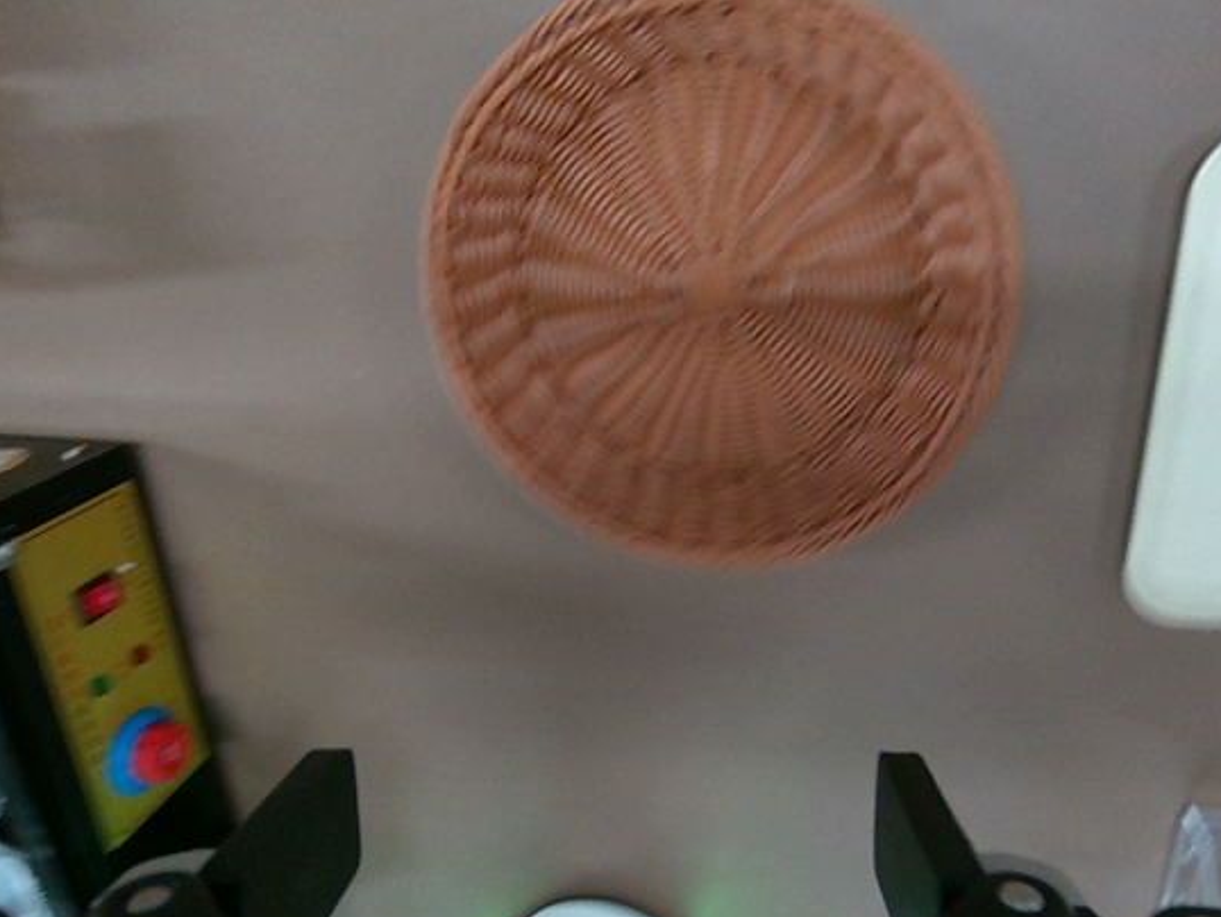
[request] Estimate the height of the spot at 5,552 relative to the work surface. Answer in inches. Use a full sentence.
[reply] Measured up from the work surface, the spot at 5,552 is at 4.6 inches.
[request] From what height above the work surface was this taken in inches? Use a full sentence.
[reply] The lens's height over the work surface is 18.9 inches.
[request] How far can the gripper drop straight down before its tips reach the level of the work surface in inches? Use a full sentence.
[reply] To bring its tips level with the work surface, the hand must descend 14.0 inches.
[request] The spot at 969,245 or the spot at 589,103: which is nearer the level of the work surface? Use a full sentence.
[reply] Of the spot at 969,245 and the spot at 589,103, the spot at 589,103 is lower.
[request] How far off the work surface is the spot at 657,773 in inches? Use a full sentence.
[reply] Measured up from the work surface, the spot at 657,773 is at 0.0 inches.
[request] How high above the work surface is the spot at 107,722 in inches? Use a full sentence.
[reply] The spot at 107,722 is 3.6 inches above the work surface.
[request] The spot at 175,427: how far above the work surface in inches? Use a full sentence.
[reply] Relative to the work surface, the height of the spot at 175,427 is 0.0 inches.
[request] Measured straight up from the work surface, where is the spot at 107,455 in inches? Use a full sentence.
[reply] Relative to the work surface, the height of the spot at 107,455 is 1.1 inches.
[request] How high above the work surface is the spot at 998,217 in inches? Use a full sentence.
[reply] The spot at 998,217 is 2.3 inches above the work surface.
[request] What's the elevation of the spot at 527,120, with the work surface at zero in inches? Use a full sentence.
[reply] The spot at 527,120 is 1.4 inches above the work surface.
